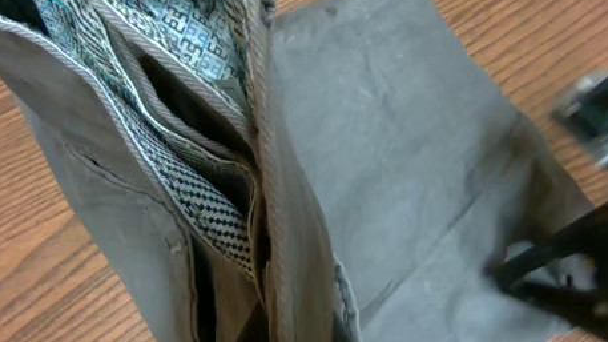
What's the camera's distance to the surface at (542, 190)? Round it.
approximately 29 centimetres
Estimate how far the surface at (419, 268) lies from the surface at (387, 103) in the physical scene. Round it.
approximately 11 centimetres
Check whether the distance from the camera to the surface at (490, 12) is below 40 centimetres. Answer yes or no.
yes
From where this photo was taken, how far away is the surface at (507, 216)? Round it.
approximately 29 centimetres
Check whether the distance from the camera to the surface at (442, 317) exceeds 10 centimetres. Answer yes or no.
yes
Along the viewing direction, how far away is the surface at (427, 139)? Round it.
approximately 30 centimetres
